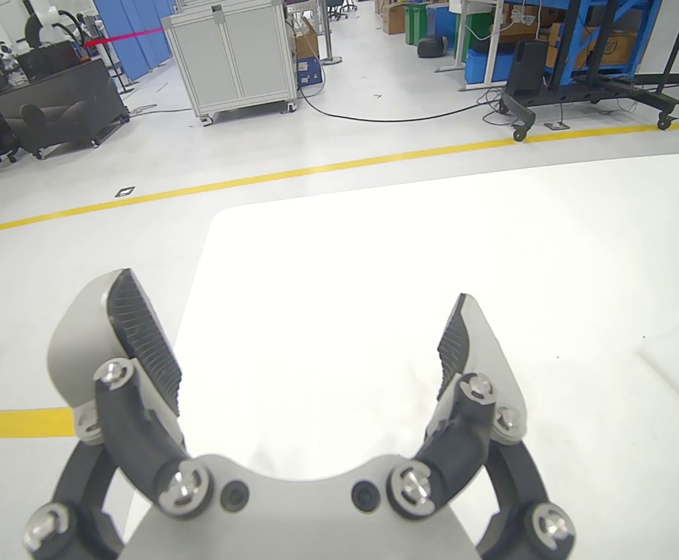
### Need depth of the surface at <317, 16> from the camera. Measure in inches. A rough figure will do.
About 173 inches

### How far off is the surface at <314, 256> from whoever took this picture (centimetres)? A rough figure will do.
About 36 centimetres

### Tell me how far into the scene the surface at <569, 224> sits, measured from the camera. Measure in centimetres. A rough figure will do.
About 36 centimetres

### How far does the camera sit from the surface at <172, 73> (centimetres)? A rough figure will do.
About 474 centimetres

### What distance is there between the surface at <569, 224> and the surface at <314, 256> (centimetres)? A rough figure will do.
About 29 centimetres

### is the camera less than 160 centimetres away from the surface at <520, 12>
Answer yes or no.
No

